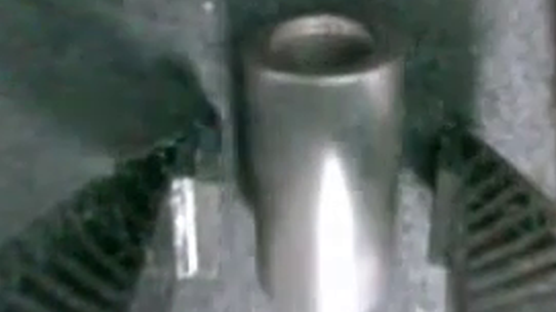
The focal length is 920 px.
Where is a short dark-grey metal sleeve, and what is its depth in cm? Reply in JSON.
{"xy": [325, 76], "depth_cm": 9.7}
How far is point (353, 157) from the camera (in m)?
0.101
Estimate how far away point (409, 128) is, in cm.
11.5
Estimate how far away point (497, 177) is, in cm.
10.9
